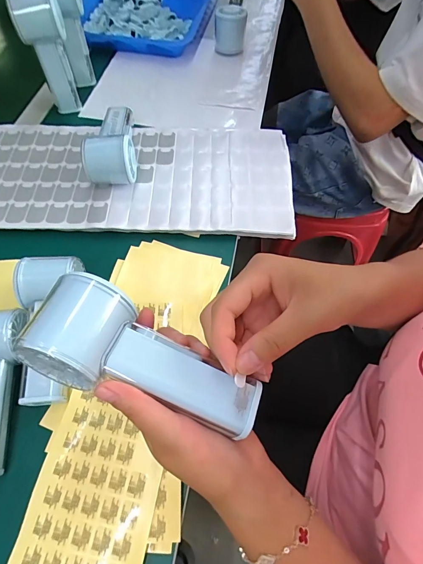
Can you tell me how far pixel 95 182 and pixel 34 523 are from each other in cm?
37.7

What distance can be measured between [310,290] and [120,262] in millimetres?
255

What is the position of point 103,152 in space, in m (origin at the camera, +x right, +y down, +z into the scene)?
(-0.133, -0.158, 0.403)

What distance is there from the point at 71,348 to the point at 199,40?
28.87 inches

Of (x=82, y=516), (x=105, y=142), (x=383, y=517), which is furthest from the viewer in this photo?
(x=105, y=142)

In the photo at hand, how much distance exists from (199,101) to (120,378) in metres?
0.534

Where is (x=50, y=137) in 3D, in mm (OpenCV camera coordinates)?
(-248, -221, 505)

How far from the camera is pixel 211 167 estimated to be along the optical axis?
1.540 ft

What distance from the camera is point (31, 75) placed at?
668 millimetres

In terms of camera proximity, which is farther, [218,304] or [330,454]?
[330,454]

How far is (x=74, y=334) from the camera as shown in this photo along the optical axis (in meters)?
0.184

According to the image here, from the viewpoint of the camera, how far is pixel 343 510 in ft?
1.170

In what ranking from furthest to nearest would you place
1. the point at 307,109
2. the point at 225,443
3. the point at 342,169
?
the point at 307,109 > the point at 342,169 > the point at 225,443

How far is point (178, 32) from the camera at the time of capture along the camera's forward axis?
65.6cm

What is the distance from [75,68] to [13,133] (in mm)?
164

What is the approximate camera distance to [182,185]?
0.452 meters

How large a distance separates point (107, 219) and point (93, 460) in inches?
10.83

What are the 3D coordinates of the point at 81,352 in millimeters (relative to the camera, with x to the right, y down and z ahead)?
(-75, 41, 182)

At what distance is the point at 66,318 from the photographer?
186mm

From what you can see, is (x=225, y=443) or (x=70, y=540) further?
(x=70, y=540)

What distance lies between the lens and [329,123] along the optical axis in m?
0.746

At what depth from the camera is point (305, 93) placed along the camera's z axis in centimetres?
82.7

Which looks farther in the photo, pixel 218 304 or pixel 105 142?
pixel 105 142
